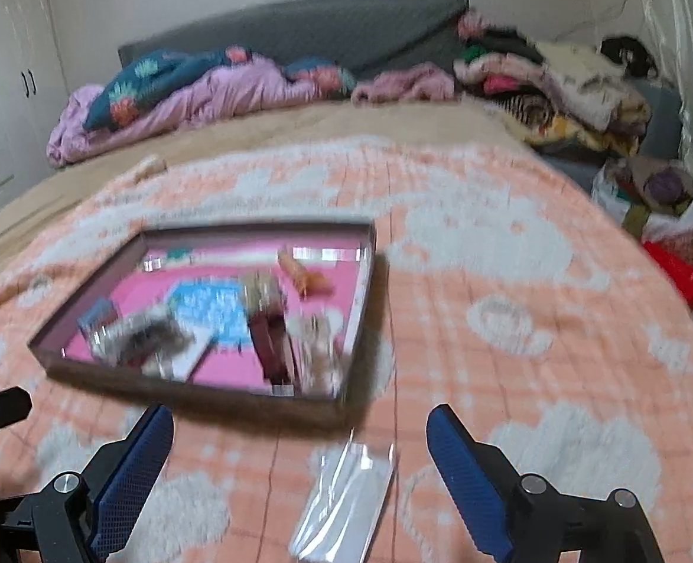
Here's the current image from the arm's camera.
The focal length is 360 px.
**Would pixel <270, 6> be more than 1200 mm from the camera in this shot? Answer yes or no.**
Yes.

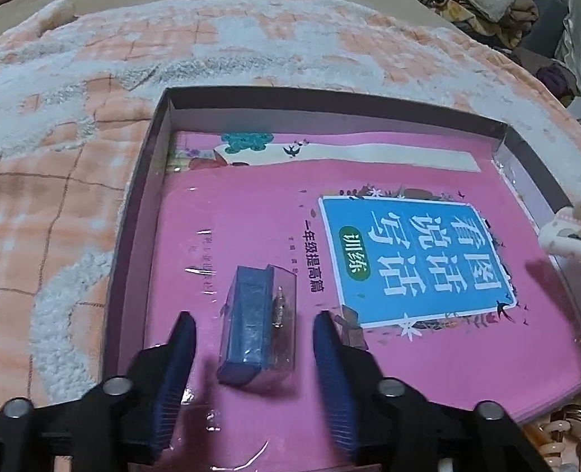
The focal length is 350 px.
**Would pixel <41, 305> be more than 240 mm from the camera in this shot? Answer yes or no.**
No.

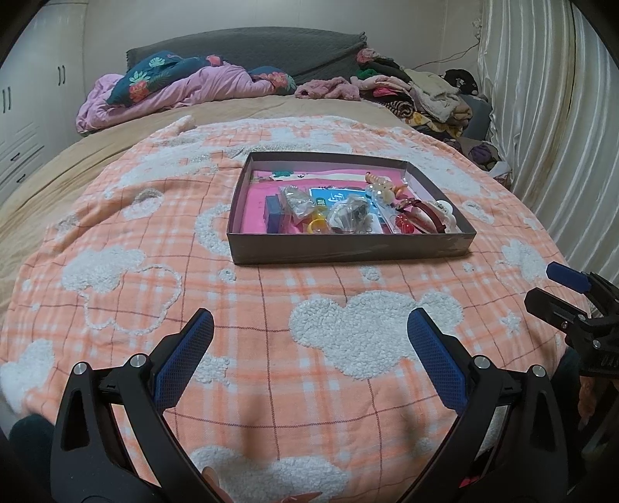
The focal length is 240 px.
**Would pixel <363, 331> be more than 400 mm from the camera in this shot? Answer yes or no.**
No.

